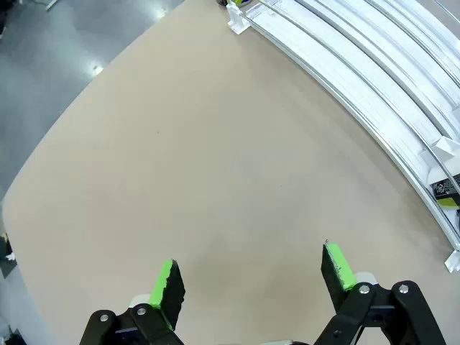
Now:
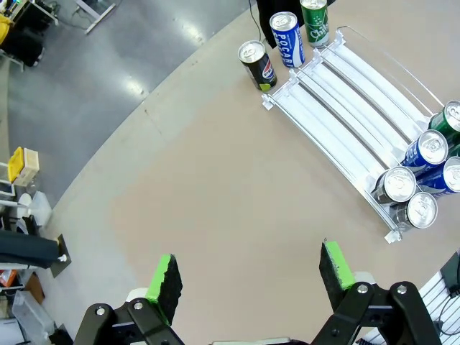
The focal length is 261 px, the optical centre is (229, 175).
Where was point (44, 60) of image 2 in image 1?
[4, 39]
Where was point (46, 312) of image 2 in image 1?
[1, 314]
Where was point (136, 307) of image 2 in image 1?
on the gripper
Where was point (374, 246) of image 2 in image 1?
[427, 278]
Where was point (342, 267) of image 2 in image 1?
on the gripper
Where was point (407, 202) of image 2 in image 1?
out of view
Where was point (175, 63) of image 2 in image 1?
[134, 35]
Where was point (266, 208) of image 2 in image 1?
[231, 212]
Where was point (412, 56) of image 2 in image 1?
out of view
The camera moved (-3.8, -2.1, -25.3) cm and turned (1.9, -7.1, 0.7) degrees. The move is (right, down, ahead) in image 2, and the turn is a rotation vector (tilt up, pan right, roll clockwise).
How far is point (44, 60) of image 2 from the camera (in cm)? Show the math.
Same point in image 1: (4, 39)
Lens distortion: too large to triangulate
Depth by eye ≈ 272.8 cm
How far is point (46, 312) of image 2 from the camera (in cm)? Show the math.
Same point in image 1: (1, 314)
Lens distortion: too large to triangulate
Depth by eye ≈ 180.9 cm
